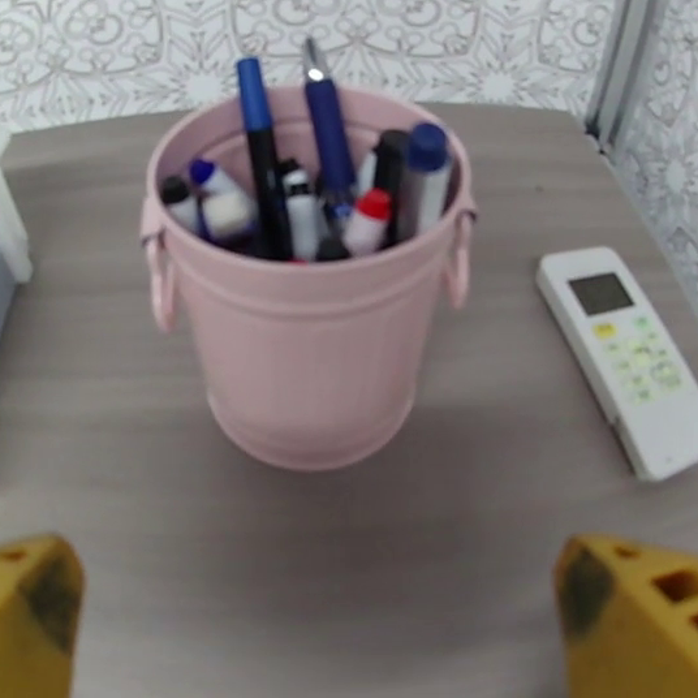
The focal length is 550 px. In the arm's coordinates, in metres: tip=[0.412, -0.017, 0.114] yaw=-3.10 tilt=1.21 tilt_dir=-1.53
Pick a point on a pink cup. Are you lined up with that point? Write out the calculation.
Pink cup: at (310, 349)
Spot straight below the gripper: (335, 638)
Offset right in the picture ≈ -0.006 m
Offset up in the picture ≈ 0.068 m
Picture right, in the arm's axes = (cos(yaw), sin(yaw)) = (cos(-3.10), sin(-3.10)) = (-0.999, -0.042)
Picture up, in the arm's axes = (-sin(yaw), cos(yaw)) = (0.042, -0.999)
Move = offset right × picture right + offset up × picture up = -0.006 × (-0.999, -0.042) + 0.068 × (0.042, -0.999) = (0.009, -0.068) m
New position = tip + move = (0.412, -0.017) + (0.009, -0.068) = (0.421, -0.085) m
Distance to move = √(0.009² + (-0.068)²) = 0.069 m
Lined up (within 0.02 m)? 0.069 ≥ 0.02, so no
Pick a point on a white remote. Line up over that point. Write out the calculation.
White remote: at (628, 361)
Spot straight below the gripper: (335, 638)
Offset right in the picture ≈ 0.138 m
Offset up in the picture ≈ 0.105 m
Picture right, in the arm's axes = (cos(yaw), sin(yaw)) = (cos(-3.10), sin(-3.10)) = (-0.999, -0.042)
Picture up, in the arm's axes = (-sin(yaw), cos(yaw)) = (0.042, -0.999)
Move = offset right × picture right + offset up × picture up = 0.138 × (-0.999, -0.042) + 0.105 × (0.042, -0.999) = (-0.133, -0.111) m
New position = tip + move = (0.412, -0.017) + (-0.133, -0.111) = (0.279, -0.128) m
Distance to move = √((-0.133)² + (-0.111)²) = 0.173 m
Lined up already (within 0.02 m)? 0.173 ≥ 0.02, so no
